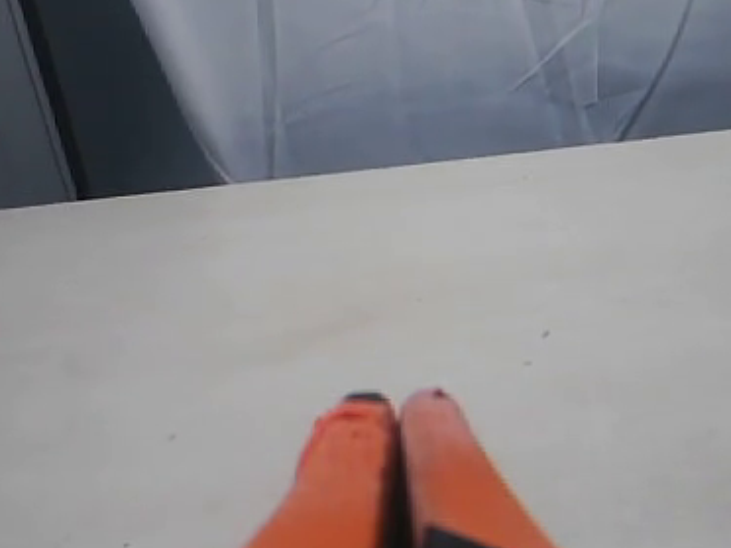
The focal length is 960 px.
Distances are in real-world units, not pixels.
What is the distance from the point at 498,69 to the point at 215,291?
0.309 m

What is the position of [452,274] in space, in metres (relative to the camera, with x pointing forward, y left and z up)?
(0.556, -0.050, 0.000)

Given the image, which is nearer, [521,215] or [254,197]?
[521,215]

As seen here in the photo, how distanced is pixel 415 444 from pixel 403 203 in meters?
0.546

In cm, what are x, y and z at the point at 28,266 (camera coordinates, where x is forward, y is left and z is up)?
(63.0, 21.6, 0.6)

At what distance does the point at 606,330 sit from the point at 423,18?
0.333 metres

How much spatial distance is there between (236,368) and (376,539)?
1.384 ft

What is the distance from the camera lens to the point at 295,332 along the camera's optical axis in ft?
1.712

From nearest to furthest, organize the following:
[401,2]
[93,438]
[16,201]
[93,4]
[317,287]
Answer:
[93,438], [317,287], [401,2], [93,4], [16,201]

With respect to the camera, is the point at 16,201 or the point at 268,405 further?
the point at 16,201

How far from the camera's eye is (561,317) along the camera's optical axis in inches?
19.91

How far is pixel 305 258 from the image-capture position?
593mm

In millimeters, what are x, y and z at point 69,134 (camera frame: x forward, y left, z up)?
(1063, 324, 153)

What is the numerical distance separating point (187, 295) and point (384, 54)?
0.275m

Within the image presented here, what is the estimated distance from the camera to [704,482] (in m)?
0.393

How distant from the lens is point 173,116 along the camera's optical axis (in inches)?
31.05

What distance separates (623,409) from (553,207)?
0.204m

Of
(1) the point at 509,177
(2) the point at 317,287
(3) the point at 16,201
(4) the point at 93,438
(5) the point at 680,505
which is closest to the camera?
(5) the point at 680,505

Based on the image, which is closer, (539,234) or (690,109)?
(539,234)

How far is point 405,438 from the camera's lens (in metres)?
0.104

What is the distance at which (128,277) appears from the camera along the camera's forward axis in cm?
59.8

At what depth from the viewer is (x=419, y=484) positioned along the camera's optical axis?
0.095 metres

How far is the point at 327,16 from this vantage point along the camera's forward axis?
723 mm
